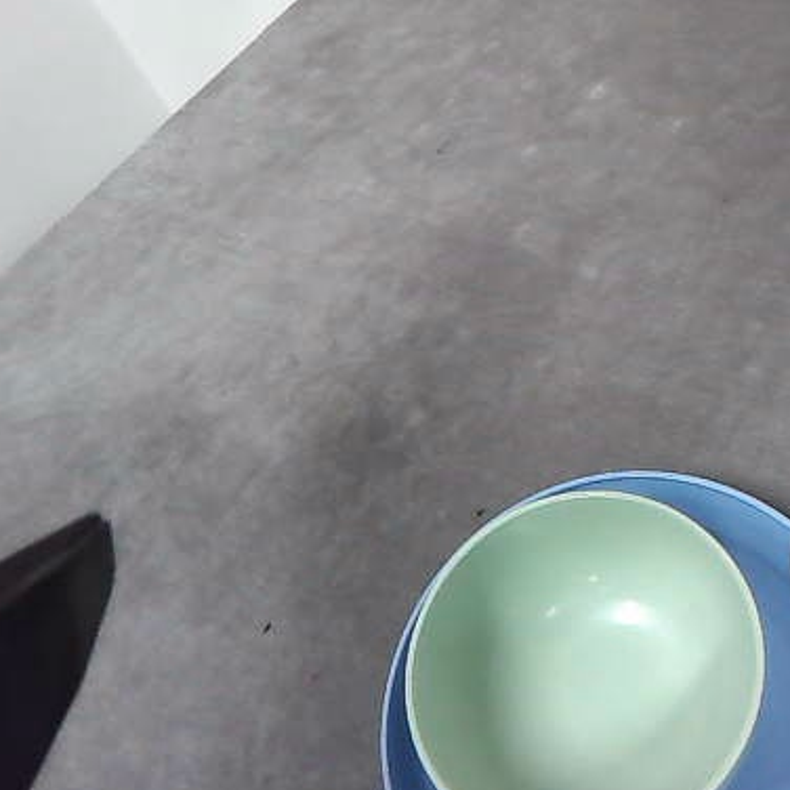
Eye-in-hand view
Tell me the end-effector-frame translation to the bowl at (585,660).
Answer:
5.5 cm to the right, 21.1 cm down, 21.8 cm forward
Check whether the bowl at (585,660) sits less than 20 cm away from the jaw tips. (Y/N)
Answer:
N
